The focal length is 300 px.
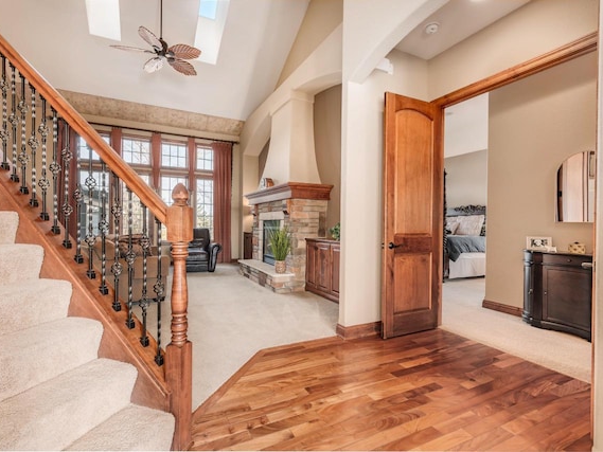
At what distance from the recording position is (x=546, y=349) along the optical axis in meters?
2.74

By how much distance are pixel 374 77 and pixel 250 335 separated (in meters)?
2.84

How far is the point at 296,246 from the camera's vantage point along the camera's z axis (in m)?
5.11

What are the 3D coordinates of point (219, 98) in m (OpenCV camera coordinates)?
(-1.87, -2.89, 6.82)

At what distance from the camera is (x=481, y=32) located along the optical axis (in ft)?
10.0

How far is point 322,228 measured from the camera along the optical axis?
214 inches

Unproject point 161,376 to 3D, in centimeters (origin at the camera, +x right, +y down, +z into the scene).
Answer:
(-72, 77, 152)

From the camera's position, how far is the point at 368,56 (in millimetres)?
2697

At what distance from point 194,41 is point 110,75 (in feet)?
5.94

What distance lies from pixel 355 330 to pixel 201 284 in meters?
3.24

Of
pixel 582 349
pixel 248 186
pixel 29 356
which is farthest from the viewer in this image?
pixel 248 186

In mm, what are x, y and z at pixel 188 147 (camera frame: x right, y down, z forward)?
(-2917, -2004, 7659)

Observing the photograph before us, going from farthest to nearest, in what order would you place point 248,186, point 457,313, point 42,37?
point 248,186 > point 42,37 > point 457,313

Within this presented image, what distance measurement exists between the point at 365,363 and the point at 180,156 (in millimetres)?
7004

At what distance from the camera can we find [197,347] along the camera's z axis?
2.63 metres

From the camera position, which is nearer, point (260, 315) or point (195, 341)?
point (195, 341)

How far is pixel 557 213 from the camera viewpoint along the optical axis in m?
3.41

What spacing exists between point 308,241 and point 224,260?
363 cm

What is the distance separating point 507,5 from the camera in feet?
9.35

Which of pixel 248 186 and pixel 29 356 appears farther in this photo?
pixel 248 186

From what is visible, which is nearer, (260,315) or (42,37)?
(260,315)

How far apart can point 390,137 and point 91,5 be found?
5.78 m

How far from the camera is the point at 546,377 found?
2261 mm
